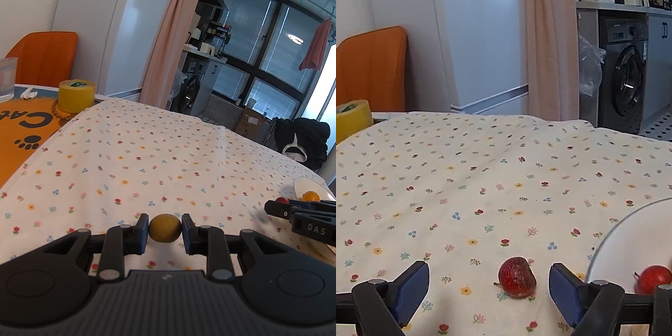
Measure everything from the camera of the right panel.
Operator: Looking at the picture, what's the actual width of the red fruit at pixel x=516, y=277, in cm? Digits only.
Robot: 2.3
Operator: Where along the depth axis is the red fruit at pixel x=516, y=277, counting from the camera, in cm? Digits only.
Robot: 18.7
